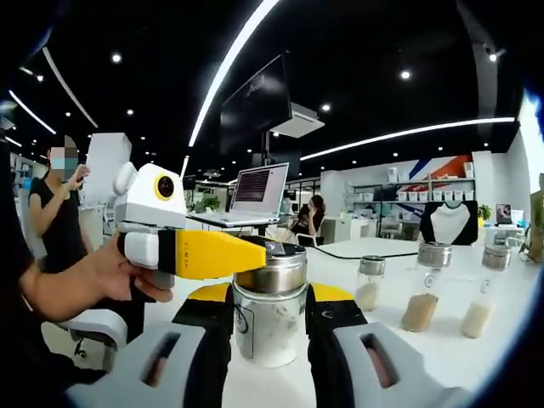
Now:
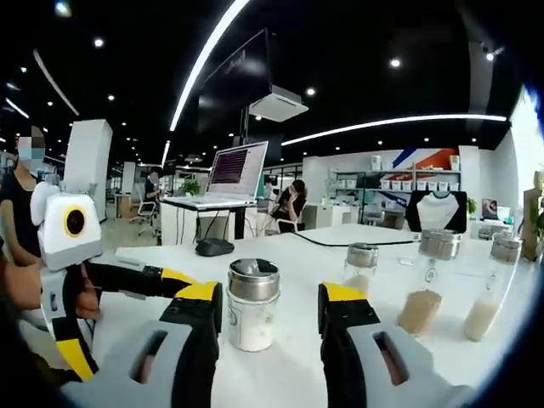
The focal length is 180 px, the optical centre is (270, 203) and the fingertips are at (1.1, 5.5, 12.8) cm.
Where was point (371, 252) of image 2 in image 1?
[379, 263]
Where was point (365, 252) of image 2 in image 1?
[373, 262]
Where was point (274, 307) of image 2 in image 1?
[299, 306]
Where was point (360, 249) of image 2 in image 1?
[369, 260]
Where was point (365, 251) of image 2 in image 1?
[374, 262]
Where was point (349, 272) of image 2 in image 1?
[362, 280]
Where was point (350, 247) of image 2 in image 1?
[361, 259]
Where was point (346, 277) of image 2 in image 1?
[359, 285]
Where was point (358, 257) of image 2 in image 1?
[368, 268]
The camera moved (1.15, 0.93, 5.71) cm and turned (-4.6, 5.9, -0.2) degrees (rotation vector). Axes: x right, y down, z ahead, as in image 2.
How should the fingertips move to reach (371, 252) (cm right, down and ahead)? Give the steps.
Same point in image 1: (379, 263)
Lens distortion: too large to triangulate
Depth by eye ≈ 19.4 cm
Right of the camera ≈ 12.6 cm
Down from the camera ≈ 6.1 cm
Offset = (right, down, depth) - fingertips = (12.6, 6.1, 19.4) - (1.1, 5.5, 12.8) = (11.5, 0.6, 6.6) cm
Between the fingers? no
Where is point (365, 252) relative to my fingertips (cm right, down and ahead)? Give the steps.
Same point in image 1: (373, 262)
Lens distortion: too large to triangulate
Depth by eye ≈ 19.6 cm
Right of the camera ≈ 11.8 cm
Down from the camera ≈ 6.0 cm
Offset = (right, down, depth) - fingertips = (11.8, 6.0, 19.6) - (1.1, 5.5, 12.8) = (10.7, 0.5, 6.8) cm
Between the fingers? no
